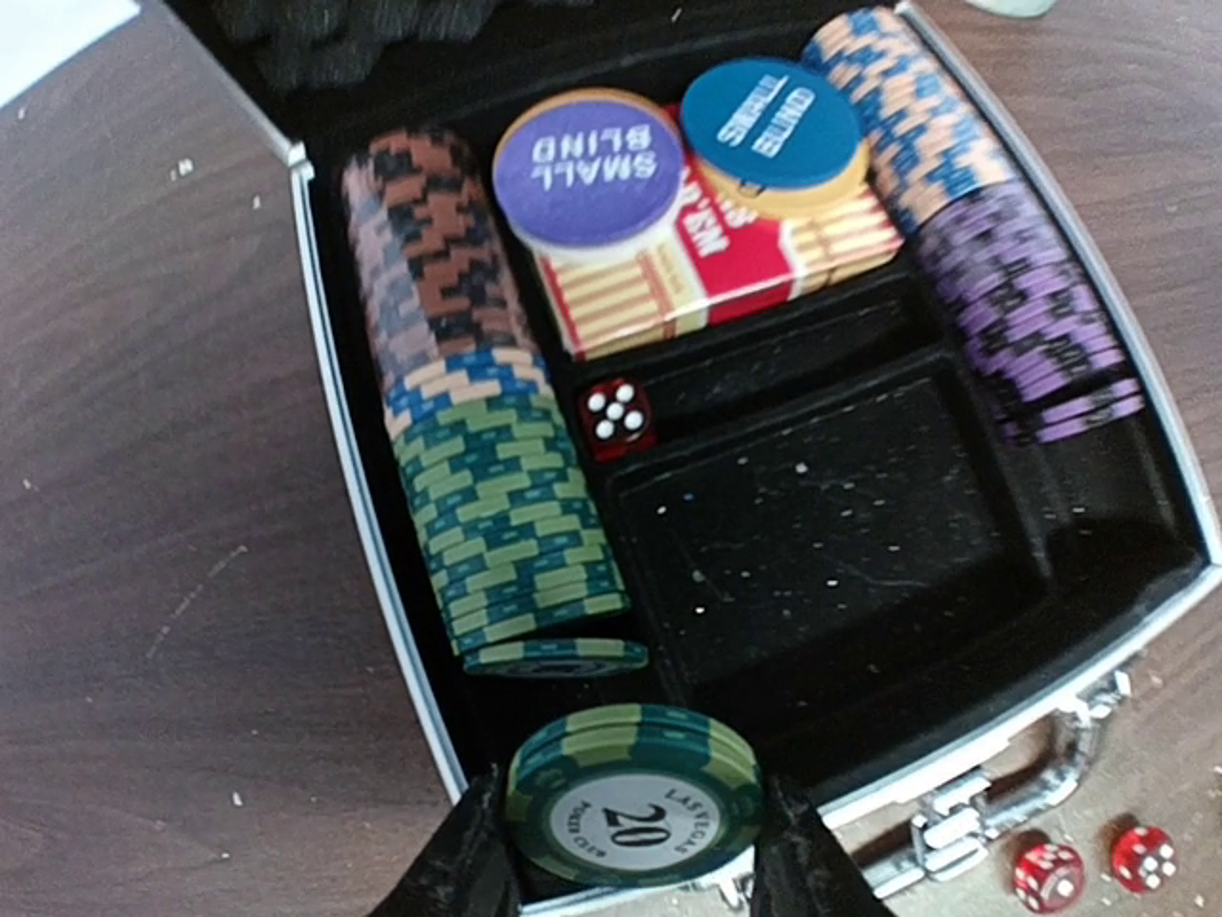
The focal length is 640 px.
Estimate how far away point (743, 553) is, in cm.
15.7
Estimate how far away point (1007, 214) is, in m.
0.131
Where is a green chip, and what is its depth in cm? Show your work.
Position in the image: (587, 658)
Opposite edges: (464, 658), (648, 658)
Span in the image = 648 − 464 = 184 px
Real span ≈ 3.7 cm
Distance = focal length × real span / span in the image = 640 × 3.7 / 184 = 12.9 cm
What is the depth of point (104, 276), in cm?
19.3
